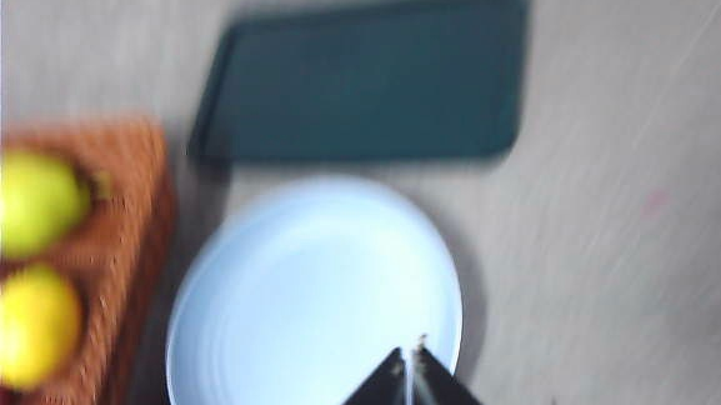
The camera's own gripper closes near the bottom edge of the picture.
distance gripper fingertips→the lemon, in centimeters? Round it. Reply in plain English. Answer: Close to 37 cm.
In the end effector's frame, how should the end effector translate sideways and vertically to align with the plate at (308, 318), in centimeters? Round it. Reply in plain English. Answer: Move 7 cm to the left and 10 cm down.
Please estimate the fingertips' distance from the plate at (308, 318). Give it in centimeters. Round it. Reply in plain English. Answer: The gap is 26 cm.
